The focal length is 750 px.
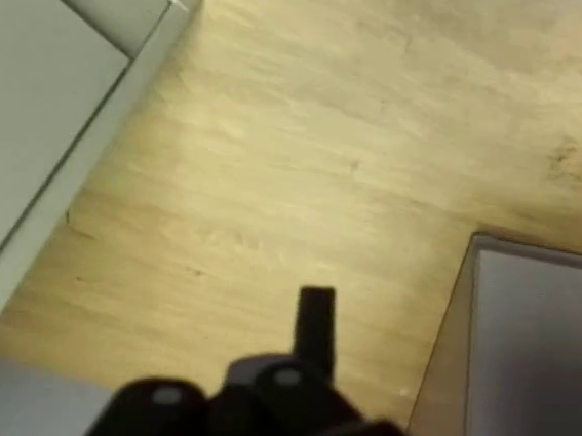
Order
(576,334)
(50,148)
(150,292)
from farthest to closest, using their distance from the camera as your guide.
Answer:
(150,292) > (576,334) > (50,148)

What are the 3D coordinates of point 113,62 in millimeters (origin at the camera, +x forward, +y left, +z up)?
(438, 100, 87)

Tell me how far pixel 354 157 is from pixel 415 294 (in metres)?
0.16

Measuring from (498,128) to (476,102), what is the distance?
28mm

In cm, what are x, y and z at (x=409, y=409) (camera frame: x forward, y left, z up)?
(81.7, -13.1, -21.3)

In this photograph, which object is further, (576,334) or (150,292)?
(150,292)

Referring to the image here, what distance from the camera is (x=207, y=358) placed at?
83.3 centimetres

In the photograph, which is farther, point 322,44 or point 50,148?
point 322,44

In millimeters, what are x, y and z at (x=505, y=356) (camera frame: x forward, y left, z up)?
(525, -153, -99)

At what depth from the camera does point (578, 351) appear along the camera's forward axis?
0.53 m

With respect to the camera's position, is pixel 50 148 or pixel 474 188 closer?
pixel 50 148

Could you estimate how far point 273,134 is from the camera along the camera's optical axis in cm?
61.7

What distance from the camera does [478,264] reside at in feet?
1.95

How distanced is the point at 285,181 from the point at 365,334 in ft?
0.66

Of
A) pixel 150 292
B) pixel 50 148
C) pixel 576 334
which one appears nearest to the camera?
pixel 50 148

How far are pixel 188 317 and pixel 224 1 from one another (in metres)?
0.36

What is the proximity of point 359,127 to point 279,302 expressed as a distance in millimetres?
226

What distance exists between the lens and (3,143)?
1.200ft

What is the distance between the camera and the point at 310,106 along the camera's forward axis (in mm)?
593

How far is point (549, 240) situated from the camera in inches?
24.59

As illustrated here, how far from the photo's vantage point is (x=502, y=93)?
550 millimetres

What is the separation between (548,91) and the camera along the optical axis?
543mm

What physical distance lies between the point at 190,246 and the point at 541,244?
320 mm
